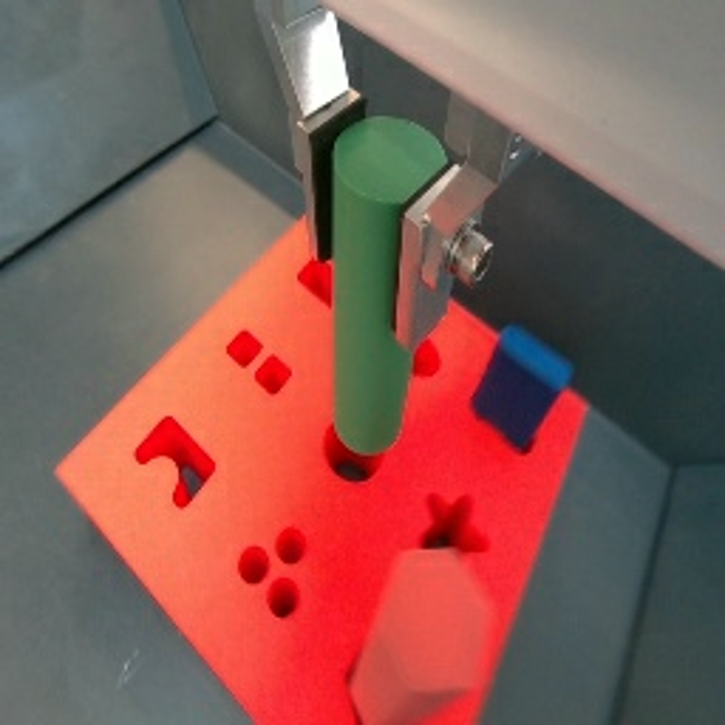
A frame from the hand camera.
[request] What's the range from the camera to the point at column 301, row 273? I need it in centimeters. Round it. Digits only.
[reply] 32
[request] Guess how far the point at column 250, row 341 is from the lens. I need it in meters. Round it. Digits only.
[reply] 0.29
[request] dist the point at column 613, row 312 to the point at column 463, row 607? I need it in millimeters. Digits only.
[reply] 257
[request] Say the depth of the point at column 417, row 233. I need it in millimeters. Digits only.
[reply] 109
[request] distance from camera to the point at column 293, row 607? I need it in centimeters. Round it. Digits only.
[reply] 24
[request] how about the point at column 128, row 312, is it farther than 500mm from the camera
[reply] no
